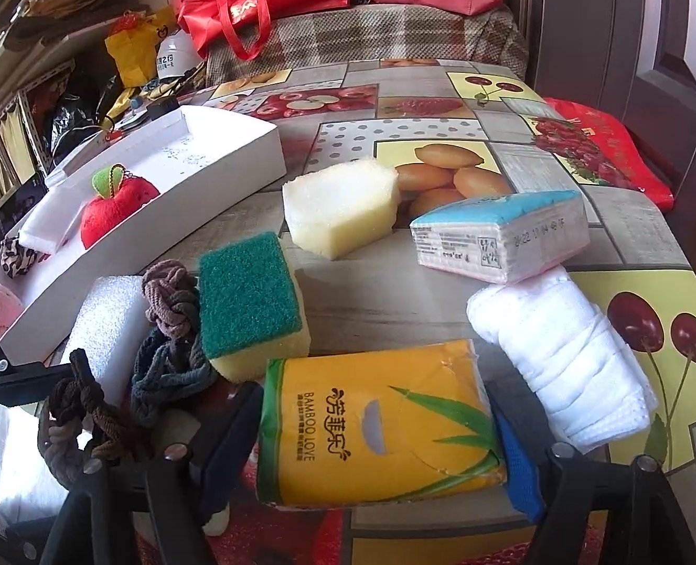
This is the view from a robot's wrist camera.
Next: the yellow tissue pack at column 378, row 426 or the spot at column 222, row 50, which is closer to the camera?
The yellow tissue pack at column 378, row 426.
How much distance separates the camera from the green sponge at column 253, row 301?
12.4 centimeters.
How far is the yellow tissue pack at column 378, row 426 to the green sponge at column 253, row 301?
6.9 centimeters.
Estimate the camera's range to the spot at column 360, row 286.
15.9 centimeters.
